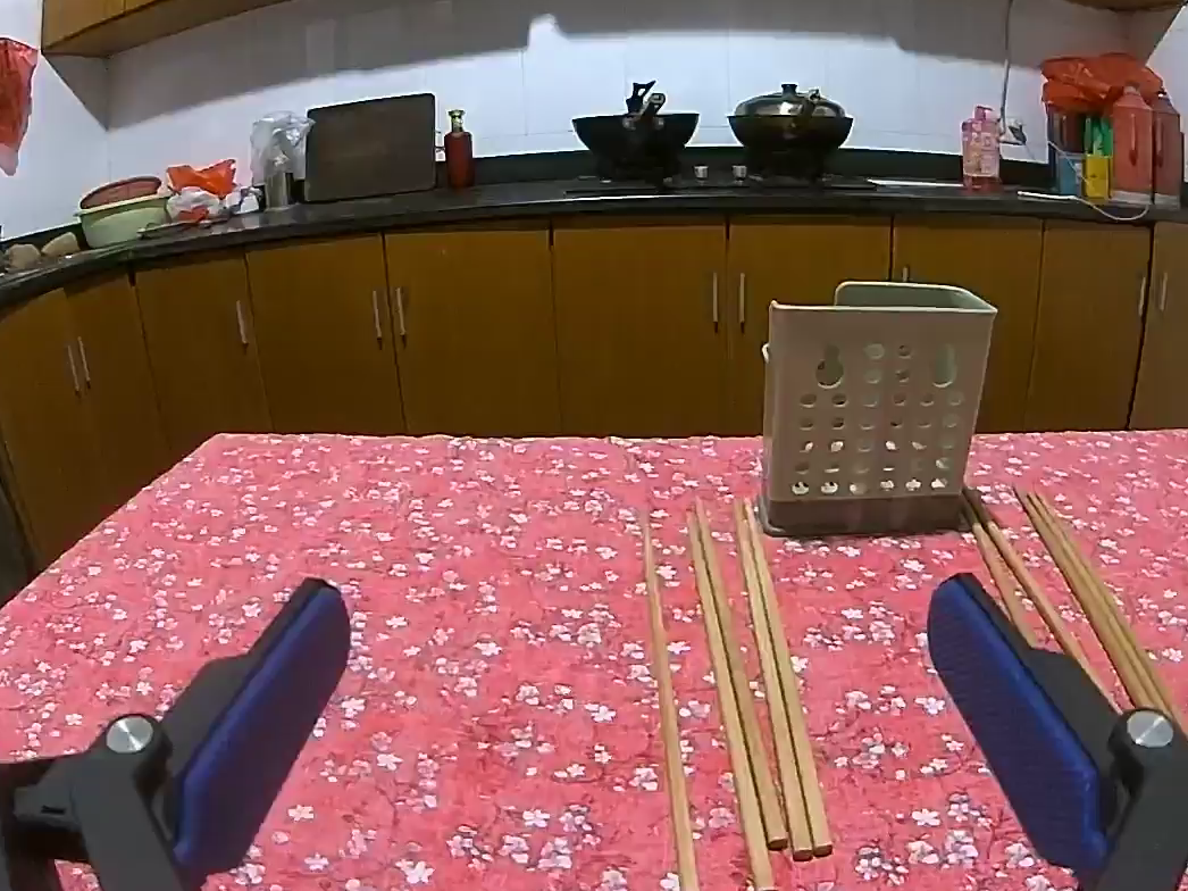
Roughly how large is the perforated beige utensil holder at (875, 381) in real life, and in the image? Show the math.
Physical size ≈ 16.1 cm
Edges: (873, 533), (882, 282)
Size in pixels = √((882 − 873)² + (533 − 282)²) = 251 px
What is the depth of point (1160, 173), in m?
1.636
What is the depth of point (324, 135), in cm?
188.2
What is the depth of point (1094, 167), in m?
1.764
